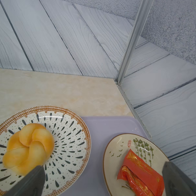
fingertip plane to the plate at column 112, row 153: 129 mm.
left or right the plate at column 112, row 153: Right.
